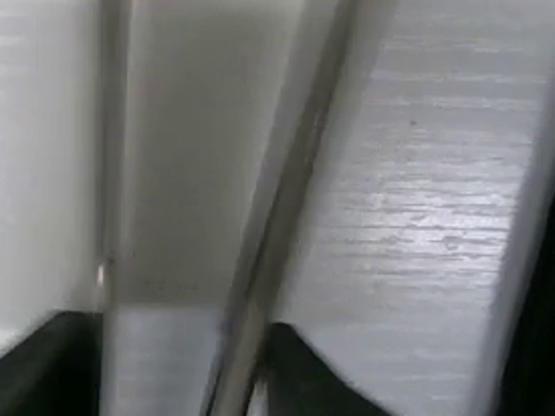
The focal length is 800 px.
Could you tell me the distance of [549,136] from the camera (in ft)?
0.466

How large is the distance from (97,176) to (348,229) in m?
0.046

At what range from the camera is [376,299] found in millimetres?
153

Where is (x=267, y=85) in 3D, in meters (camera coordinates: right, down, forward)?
(-0.002, -0.020, 0.132)

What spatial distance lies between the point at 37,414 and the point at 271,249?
0.055 metres

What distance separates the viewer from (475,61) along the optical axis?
0.442 feet

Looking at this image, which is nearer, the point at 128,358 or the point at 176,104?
the point at 176,104

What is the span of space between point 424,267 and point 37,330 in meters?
0.072

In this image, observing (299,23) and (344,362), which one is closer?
(299,23)

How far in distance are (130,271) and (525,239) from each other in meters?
0.073

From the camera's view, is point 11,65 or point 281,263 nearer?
point 11,65

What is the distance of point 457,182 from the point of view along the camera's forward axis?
144 millimetres

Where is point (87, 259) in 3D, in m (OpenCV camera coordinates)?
(-0.035, 0.009, 0.143)

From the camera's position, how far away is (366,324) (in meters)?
0.156

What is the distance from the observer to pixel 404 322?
0.156 meters

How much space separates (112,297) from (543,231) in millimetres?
80

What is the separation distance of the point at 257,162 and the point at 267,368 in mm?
36

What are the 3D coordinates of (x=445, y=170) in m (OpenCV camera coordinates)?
(0.029, -0.006, 0.143)

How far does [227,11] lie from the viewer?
0.126 meters

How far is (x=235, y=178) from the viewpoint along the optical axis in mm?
139

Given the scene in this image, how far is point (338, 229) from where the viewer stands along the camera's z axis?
146 millimetres
